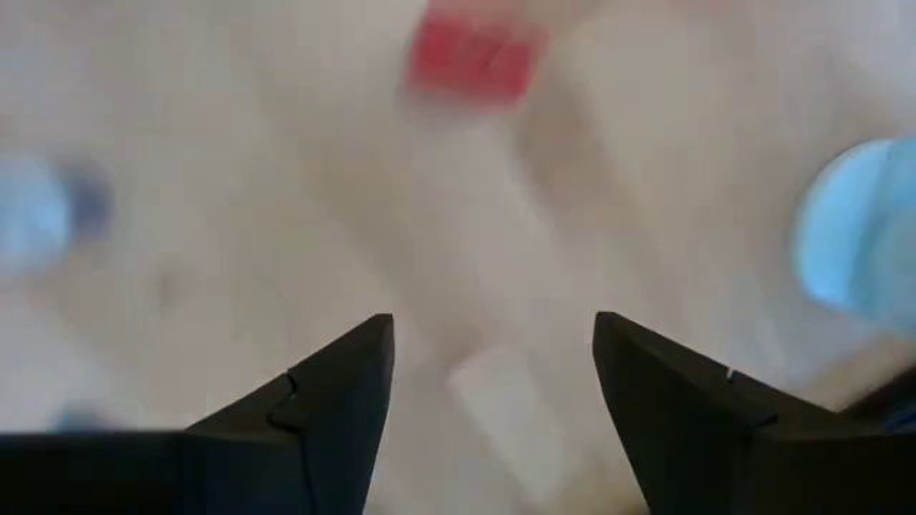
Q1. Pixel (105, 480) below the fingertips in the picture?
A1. Yes

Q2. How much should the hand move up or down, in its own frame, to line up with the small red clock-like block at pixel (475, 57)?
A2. Up 0.064 metres

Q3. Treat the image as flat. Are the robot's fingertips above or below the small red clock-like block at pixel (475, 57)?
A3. Below

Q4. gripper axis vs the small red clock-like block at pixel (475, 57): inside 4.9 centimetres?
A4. No

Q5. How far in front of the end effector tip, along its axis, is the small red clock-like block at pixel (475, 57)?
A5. Approximately 0.090 metres

